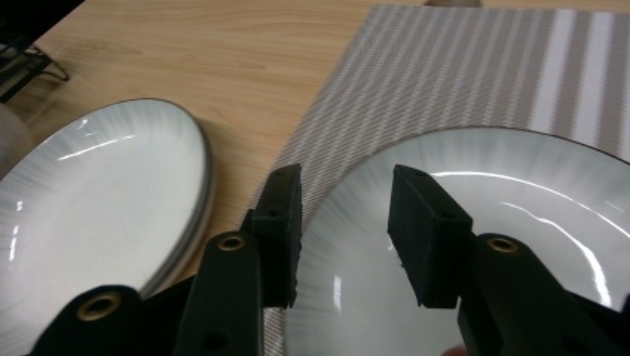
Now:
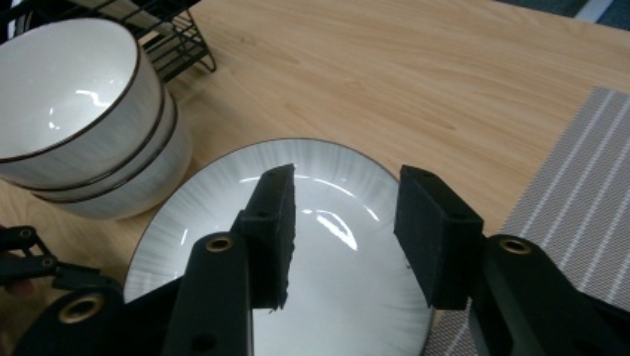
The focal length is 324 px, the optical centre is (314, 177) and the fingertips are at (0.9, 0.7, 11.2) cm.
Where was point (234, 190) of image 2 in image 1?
[70, 165]
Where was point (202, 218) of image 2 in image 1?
[43, 196]
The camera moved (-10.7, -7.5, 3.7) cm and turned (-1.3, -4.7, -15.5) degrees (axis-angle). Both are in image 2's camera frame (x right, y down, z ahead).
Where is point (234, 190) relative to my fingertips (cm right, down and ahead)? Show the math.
Match in image 1: (70, 165)
Lens distortion: small
Corrected for the turn = (70, 165) rotated by (1.3, 4.7, 15.5) degrees = (121, 101)
Shift in x = 121 − 234 = -113 px
Pixels from centre = 121 − 314 = -193 px
Depth = (focal length × move right − pixels from centre × move ahead) / shift = (324 × (-10.7) − (-193) × 3.7) / (-113) = (-3466.8 − (-714.1)) / (-113) = -2752.7 / (-113) = 24.4 cm
Right of the camera = (x − centre x) × depth / focal length = (234 − 314) × 24.4 / 324 = -6.0 cm
Down from the camera = (y − centre y) × depth / focal length = (190 − 177) × 24.4 / 324 = 1.0 cm
From the fingertips = (right, down, depth) − fingertips = (-6.0, 1.0, 24.4) − (0.9, 0.7, 11.2) = (-6.9, 0.3, 13.2) cm
Between the fingers? no
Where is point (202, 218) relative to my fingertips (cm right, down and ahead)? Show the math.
Match in image 1: (43, 196)
Lens distortion: small
Corrected for the turn = (43, 196) rotated by (1.3, 4.7, 15.5) degrees = (90, 122)
Shift in x = 90 − 202 = -112 px
Pixels from centre = 90 − 314 = -224 px
Depth = (focal length × move right − pixels from centre × move ahead) / shift = (324 × (-10.7) − (-224) × 3.7) / (-112) = (-3466.8 − (-828.8)) / (-112) = -2638 / (-112) = 23.6 cm
Right of the camera = (x − centre x) × depth / focal length = (202 − 314) × 23.6 / 324 = -8.2 cm
Down from the camera = (y − centre y) × depth / focal length = (218 − 177) × 23.6 / 324 = 3.0 cm
From the fingertips = (right, down, depth) − fingertips = (-8.2, 3.0, 23.6) − (0.9, 0.7, 11.2) = (-9.1, 2.3, 12.4) cm
Between the fingers? no
